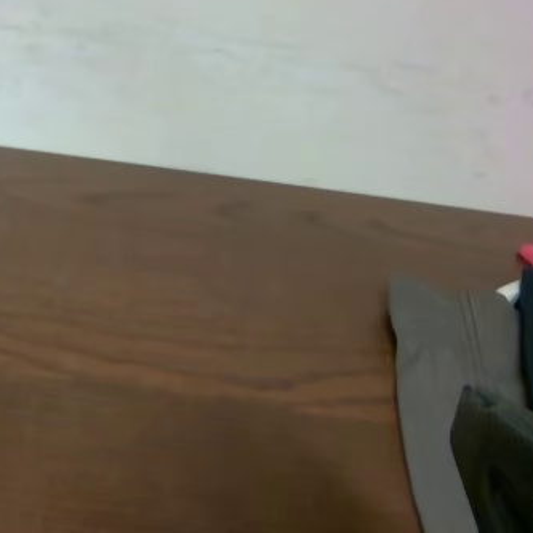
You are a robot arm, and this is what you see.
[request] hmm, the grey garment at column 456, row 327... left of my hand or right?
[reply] right
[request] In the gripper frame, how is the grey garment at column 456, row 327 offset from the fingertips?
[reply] 18.7 cm right, then 13.8 cm down, then 24.1 cm forward
